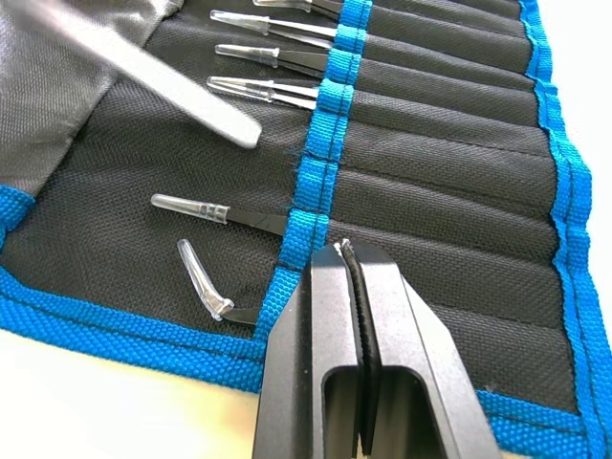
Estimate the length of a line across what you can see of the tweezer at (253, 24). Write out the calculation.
Actual span ≈ 5.2 cm
Opposite edges: (210, 17), (333, 38)
Span in the image = √((333 - 210)² + (38 - 17)²) = 125 px
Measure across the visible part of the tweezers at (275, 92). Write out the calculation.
Actual span ≈ 4.2 cm
Opposite edges: (206, 82), (316, 99)
Span in the image = √((316 - 206)² + (99 - 82)²) = 111 px
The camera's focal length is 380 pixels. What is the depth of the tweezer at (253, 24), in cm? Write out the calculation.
Depth = focal length × actual span / span in the image = 380 × 5.2 / 125 = 15.8 cm
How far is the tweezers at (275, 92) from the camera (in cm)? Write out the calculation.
Depth = focal length × actual span / span in the image = 380 × 4.2 / 111 = 14.4 cm
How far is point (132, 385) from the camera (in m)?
0.09
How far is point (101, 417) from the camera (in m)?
0.09
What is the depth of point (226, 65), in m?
0.15
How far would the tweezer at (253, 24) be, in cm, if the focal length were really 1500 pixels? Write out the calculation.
Depth = focal length × actual span / span in the image = 1500 × 5.2 / 125 = 62.4 cm
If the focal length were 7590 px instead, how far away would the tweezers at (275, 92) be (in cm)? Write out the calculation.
Depth = focal length × actual span / span in the image = 7590 × 4.2 / 111 = 287.2 cm
